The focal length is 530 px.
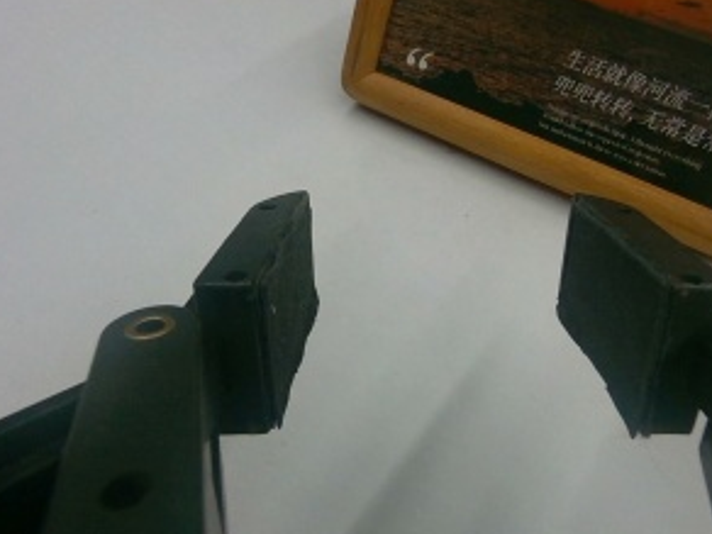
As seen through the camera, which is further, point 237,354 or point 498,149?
point 498,149

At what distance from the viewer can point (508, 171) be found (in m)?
0.21

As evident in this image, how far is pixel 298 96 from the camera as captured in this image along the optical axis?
9.60 inches

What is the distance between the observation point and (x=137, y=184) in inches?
8.34

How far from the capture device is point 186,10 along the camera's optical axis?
289mm

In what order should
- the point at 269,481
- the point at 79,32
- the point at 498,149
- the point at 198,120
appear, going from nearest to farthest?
1. the point at 269,481
2. the point at 498,149
3. the point at 198,120
4. the point at 79,32

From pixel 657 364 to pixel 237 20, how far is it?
0.28 metres

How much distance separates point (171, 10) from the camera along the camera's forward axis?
0.949ft

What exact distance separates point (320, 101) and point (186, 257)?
0.324 feet

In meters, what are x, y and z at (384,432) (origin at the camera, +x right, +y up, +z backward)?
(0.008, -0.047, -0.151)

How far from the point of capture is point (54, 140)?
22.8 cm

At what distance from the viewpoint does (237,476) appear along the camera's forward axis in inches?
5.71

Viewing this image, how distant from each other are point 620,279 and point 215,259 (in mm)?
65

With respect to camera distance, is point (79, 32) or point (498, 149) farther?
point (79, 32)

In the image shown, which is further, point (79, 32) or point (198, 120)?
point (79, 32)

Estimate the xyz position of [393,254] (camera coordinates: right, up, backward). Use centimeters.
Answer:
(1.4, 0.4, -18.9)

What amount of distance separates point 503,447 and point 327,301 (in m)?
0.07

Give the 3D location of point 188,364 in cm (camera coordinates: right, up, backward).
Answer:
(-2.1, -1.3, -7.1)

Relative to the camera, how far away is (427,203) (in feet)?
0.67

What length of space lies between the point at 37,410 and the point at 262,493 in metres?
0.08

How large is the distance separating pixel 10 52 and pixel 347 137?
17.3cm

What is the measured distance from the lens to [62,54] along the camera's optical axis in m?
0.27

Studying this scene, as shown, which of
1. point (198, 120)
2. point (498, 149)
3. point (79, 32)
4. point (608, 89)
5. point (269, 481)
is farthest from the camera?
point (79, 32)
